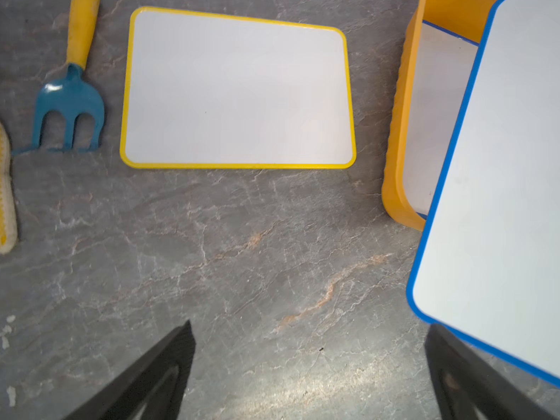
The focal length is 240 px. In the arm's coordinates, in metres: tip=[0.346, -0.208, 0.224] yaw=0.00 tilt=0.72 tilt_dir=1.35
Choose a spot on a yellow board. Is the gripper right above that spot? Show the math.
Yellow board: pixel (239, 91)
Spot straight below the gripper: (272, 288)
Gap right in the picture ≈ -0.051 m
Gap up in the picture ≈ 0.243 m
Picture right, in the arm's axes = (cos(yaw), sin(yaw)) = (cos(0.00), sin(0.00)) = (1.000, 0.000)
Picture up, in the arm's axes = (-sin(yaw), cos(yaw)) = (0.000, 1.000)
Move = gap right × picture right + gap up × picture up = -0.051 × (1.000, 0.000) + 0.243 × (0.000, 1.000) = (-0.051, 0.243) m
Target = tip + move = (0.346, -0.208) + (-0.051, 0.243) = (0.295, 0.035) m
Length of the move = √((-0.051)² + 0.243²) = 0.248 m
Lined up (within 0.02 m)? 0.248 ≥ 0.02, so no
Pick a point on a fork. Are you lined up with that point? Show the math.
Fork: pixel (69, 102)
Spot straight below the gripper: (272, 288)
Gap right in the picture ≈ -0.245 m
Gap up in the picture ≈ 0.204 m
Picture right, in the arm's axes = (cos(yaw), sin(yaw)) = (cos(0.00), sin(0.00)) = (1.000, 0.000)
Picture up, in the arm's axes = (-sin(yaw), cos(yaw)) = (0.000, 1.000)
Move = gap right × picture right + gap up × picture up = -0.245 × (1.000, 0.000) + 0.204 × (0.000, 1.000) = (-0.245, 0.204) m
Target = tip + move = (0.346, -0.208) + (-0.245, 0.204) = (0.101, -0.004) m
Length of the move = √((-0.245)² + 0.204²) = 0.319 m
Lined up (within 0.02 m)? 0.319 ≥ 0.02, so no
